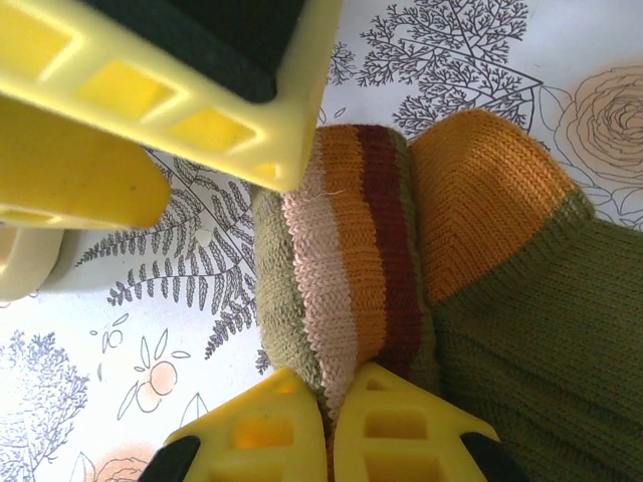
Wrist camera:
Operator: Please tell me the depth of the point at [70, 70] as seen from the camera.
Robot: Approx. 1.4 inches
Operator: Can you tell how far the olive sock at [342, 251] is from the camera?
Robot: Approx. 3.4 inches
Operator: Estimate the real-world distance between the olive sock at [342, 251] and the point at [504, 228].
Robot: Approx. 1.5 inches
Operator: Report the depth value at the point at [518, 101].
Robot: Approx. 4.8 inches
